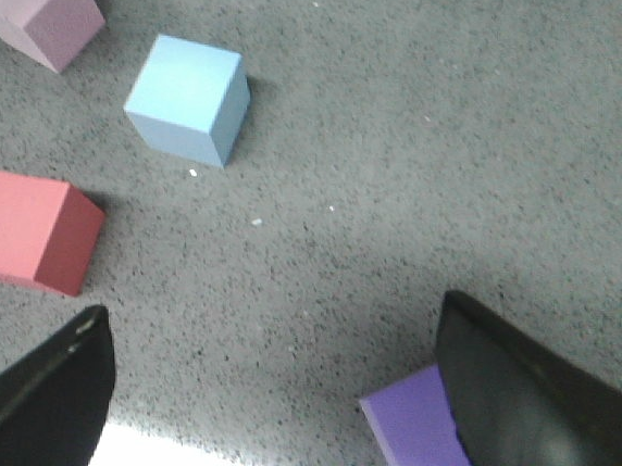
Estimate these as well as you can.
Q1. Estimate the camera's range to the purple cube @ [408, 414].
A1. 268 millimetres.

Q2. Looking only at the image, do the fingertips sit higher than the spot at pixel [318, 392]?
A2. Yes.

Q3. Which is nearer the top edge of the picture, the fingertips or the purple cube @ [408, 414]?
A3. The fingertips.

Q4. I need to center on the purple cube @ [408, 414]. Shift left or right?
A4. Right.

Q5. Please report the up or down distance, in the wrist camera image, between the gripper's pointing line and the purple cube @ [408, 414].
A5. 126 millimetres down.

